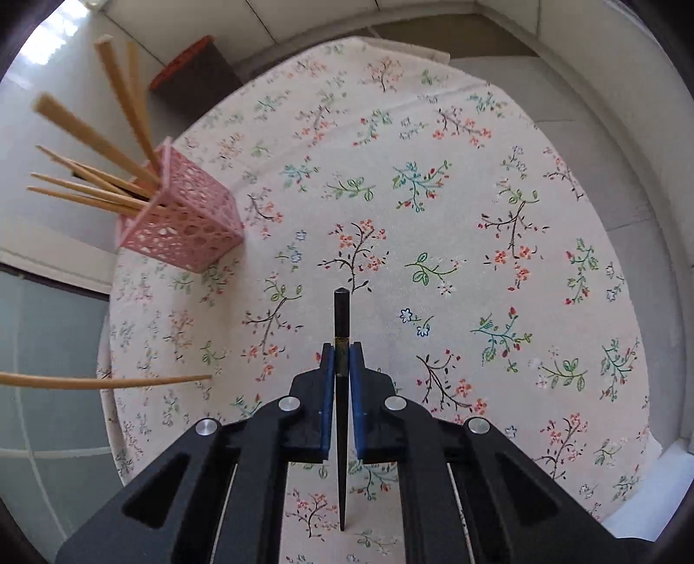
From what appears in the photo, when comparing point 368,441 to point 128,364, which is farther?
point 128,364

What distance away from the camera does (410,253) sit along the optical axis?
18.8cm

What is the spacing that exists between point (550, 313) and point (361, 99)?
0.269m

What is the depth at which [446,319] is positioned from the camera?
17.1cm

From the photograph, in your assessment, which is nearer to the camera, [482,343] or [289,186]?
[482,343]

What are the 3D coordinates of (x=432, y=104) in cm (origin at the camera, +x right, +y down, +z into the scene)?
(8.9, -18.2, 21.0)

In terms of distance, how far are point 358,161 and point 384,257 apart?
95 millimetres

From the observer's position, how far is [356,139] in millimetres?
226

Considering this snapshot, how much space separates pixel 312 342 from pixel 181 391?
16.7 centimetres

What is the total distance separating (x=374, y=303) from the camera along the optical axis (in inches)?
7.44

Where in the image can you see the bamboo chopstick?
(108,382)

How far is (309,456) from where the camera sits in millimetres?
63

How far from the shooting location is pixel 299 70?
268 mm

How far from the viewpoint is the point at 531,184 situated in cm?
16.6

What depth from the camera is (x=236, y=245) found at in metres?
0.243

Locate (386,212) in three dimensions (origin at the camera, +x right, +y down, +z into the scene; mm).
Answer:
(34, -58, 201)

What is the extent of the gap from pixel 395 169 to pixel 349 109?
0.101 meters

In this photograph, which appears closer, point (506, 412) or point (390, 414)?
point (390, 414)
